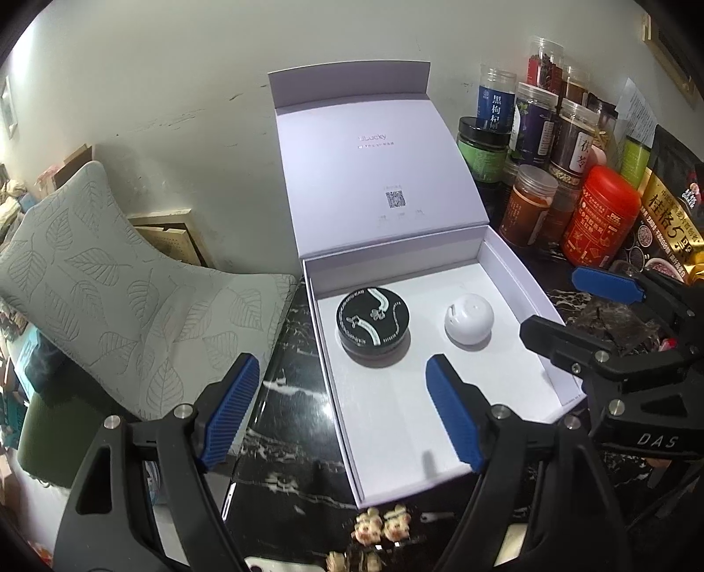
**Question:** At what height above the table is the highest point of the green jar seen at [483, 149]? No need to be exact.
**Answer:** about 6 in

